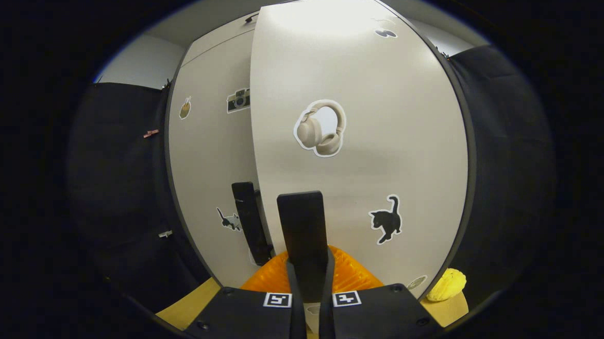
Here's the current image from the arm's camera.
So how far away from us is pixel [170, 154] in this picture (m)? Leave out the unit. 0.265
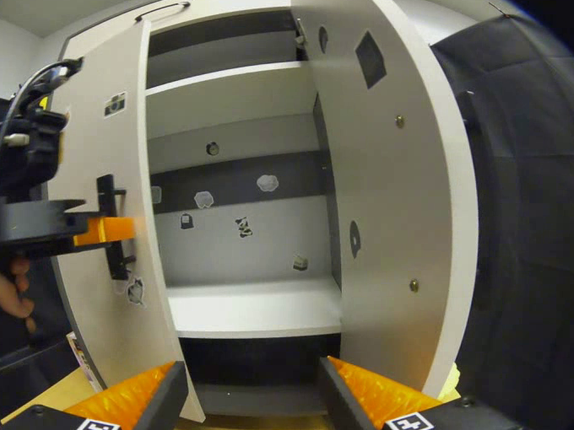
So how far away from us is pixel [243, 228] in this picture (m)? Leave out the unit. 0.633
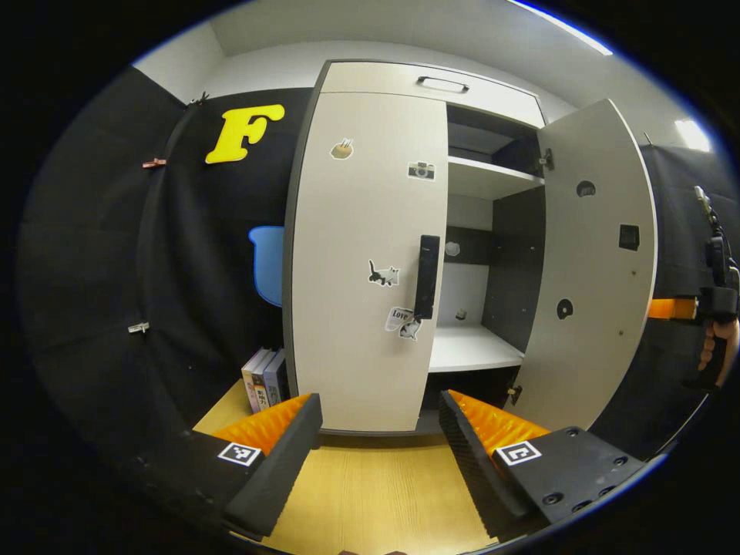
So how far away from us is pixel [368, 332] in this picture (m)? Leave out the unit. 0.426
